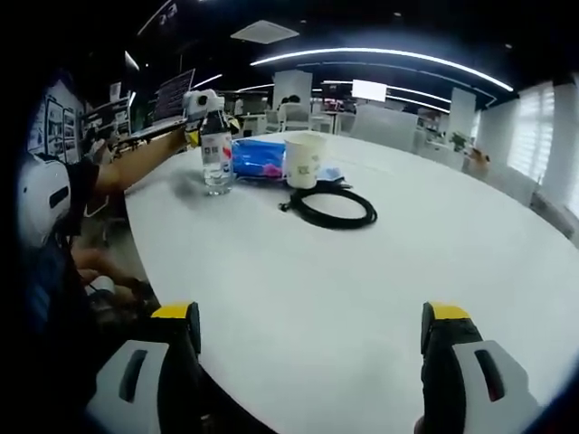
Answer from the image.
**In this image, is the white paper cup at pixel column 304, row 146 narrower than 14 centimetres?**
Yes.

**What is the distance between the camera and the bottle? (in centimetres) Roughly is fine. Spell it out.**
Twenty-eight centimetres.

**How far away from the viewer does the white paper cup at pixel column 304, row 146 sit? (in centimetres) Roughly is fine. Spell it out.**
Twenty-eight centimetres.

